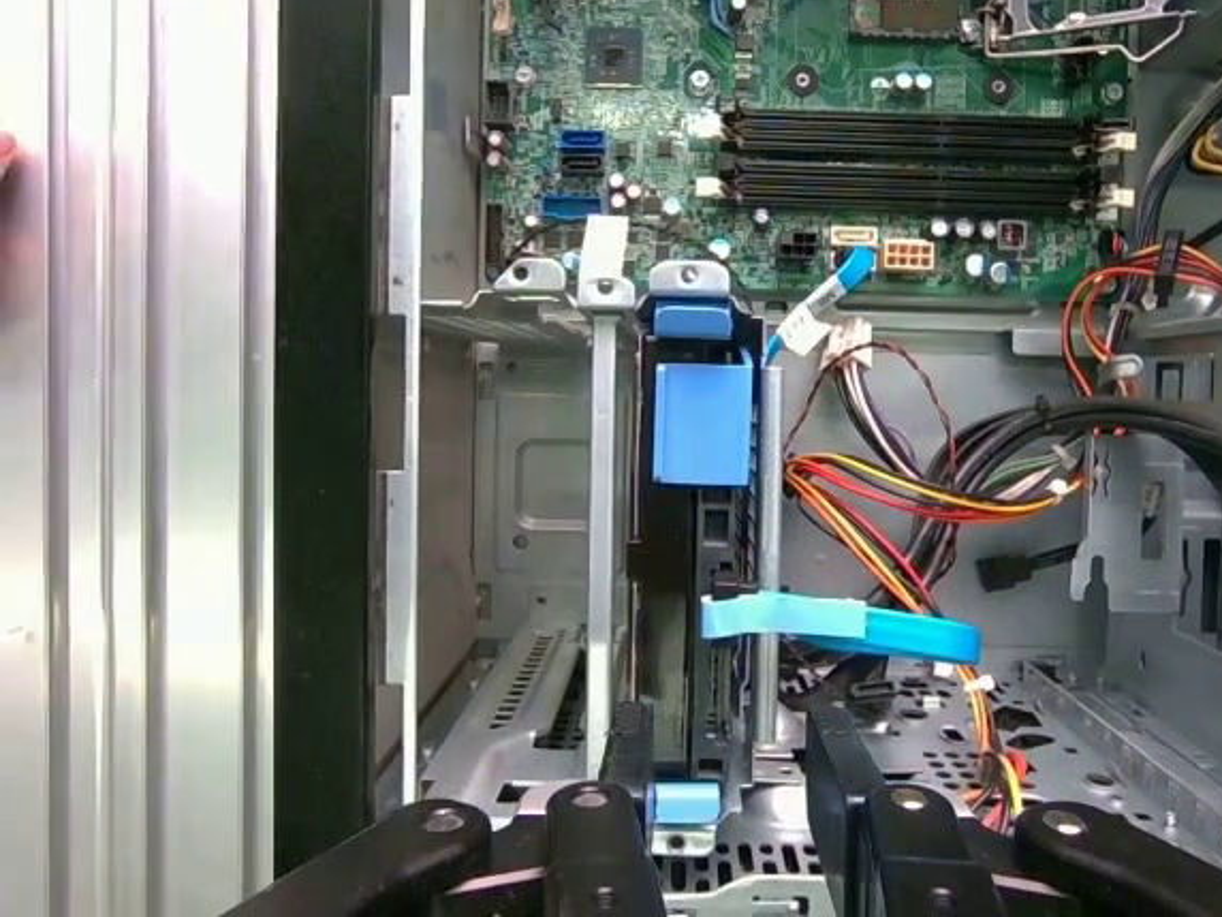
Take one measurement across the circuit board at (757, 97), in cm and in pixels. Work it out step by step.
Real span ≈ 24.0 cm
Endpoints: (490, 97), (1126, 97)
Span in the image = 1126 - 490 = 636 px
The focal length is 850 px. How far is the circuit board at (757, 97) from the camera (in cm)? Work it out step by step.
Distance from the camera = focal length × real span / span in the image = 850 × 24.0 / 636 = 32.1 cm
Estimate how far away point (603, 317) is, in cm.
18.4
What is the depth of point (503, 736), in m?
0.223
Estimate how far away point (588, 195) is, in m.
0.319
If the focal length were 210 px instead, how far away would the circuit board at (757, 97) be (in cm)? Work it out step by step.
Distance from the camera = focal length × real span / span in the image = 210 × 24.0 / 636 = 7.9 cm
